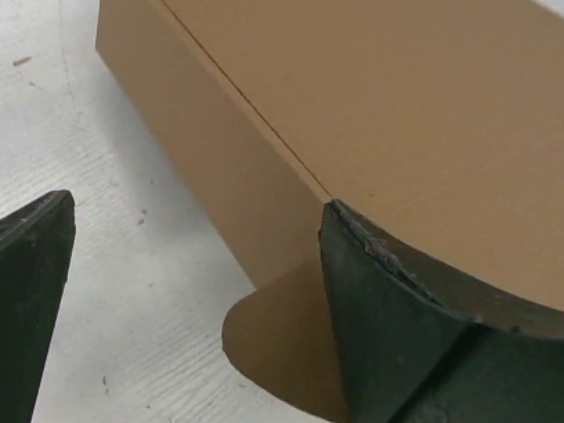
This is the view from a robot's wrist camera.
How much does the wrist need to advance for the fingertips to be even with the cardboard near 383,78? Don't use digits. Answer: nine centimetres
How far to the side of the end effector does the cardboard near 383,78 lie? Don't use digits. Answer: eight centimetres to the right
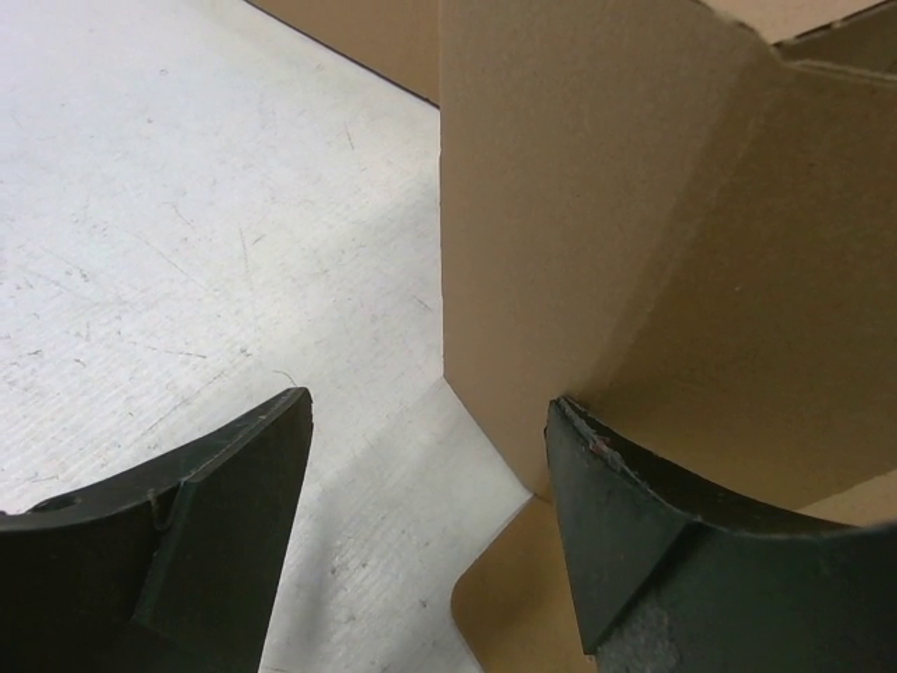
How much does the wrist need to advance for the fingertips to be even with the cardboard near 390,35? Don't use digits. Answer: twenty-three centimetres
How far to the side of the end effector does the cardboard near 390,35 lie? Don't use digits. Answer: three centimetres to the left
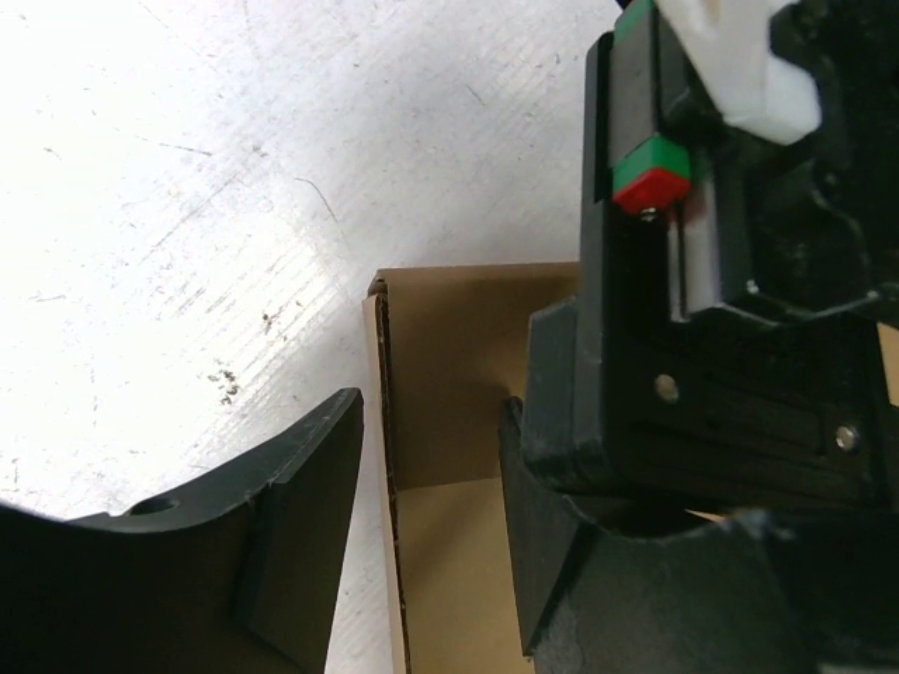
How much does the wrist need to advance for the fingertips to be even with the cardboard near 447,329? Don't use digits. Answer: two centimetres
